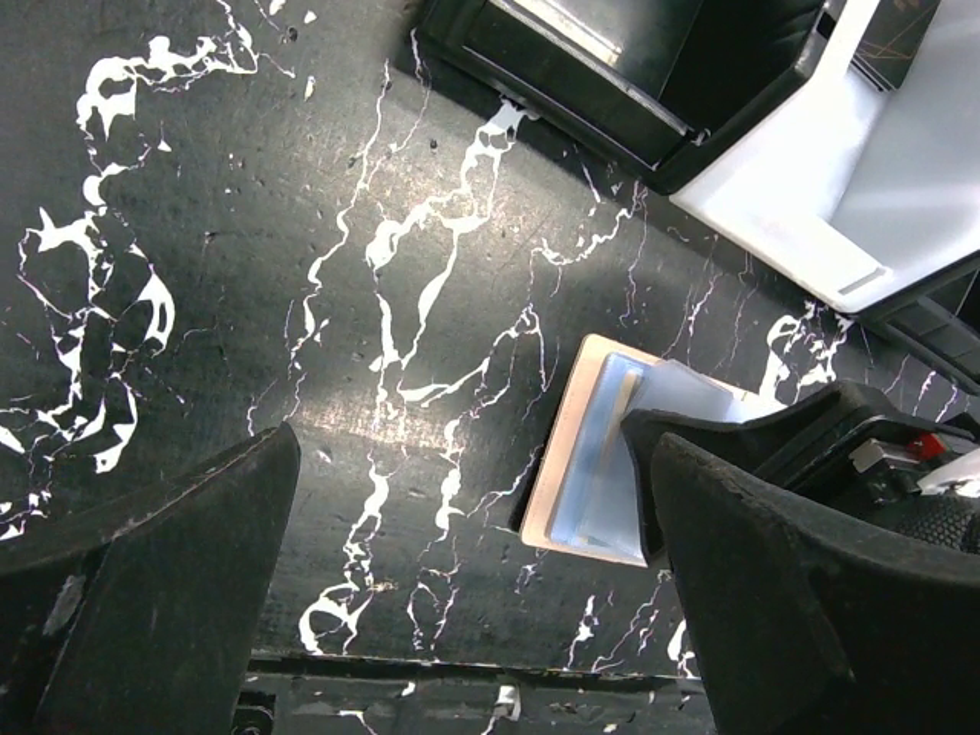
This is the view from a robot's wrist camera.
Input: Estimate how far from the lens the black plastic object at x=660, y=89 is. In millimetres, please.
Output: 265 mm
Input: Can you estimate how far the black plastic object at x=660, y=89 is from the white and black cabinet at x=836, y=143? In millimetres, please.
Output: 110 mm
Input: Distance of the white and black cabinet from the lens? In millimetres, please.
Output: 303 mm
